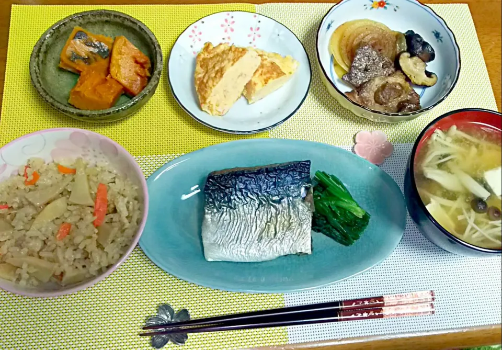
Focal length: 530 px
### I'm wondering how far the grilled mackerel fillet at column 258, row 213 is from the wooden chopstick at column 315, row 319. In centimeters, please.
9 centimeters.

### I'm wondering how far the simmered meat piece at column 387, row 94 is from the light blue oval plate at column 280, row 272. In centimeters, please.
18 centimeters.

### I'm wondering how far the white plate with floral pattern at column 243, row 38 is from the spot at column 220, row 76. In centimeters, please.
7 centimeters.

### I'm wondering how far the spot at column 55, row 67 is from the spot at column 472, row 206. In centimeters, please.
36 centimeters.

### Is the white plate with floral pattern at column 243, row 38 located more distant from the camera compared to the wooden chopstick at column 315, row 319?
Yes.

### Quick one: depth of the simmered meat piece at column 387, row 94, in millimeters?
460 millimeters.

